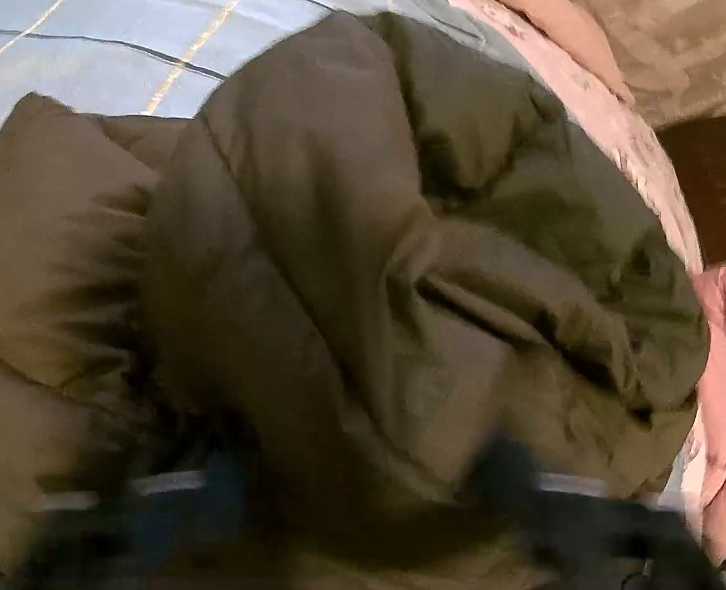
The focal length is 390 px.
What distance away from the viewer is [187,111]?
0.204m

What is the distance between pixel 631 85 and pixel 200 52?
5.112ft

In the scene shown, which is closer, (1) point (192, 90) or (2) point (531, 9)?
(1) point (192, 90)

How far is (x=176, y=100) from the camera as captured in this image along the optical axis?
202mm

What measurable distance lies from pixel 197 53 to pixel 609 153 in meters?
0.754

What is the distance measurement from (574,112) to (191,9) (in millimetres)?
671

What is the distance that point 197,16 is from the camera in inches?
9.10

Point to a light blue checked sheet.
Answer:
[53, 36]

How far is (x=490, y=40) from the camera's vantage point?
1.577 ft

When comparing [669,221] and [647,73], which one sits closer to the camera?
[669,221]

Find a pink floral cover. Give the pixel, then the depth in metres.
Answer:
(587, 78), 0.781 metres

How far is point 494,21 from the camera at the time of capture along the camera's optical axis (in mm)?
587

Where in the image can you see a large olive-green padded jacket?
[304, 285]

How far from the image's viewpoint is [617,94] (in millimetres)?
890

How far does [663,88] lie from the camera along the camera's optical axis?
1000mm

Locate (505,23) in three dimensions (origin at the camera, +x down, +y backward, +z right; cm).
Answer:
(-56.8, -61.5, 29.2)

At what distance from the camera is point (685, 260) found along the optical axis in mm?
766

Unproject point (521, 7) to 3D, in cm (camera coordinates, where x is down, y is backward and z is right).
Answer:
(-69.8, -67.7, 37.5)

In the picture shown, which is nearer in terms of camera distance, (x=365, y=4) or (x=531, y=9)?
(x=365, y=4)

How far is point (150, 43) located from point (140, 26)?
0.091ft
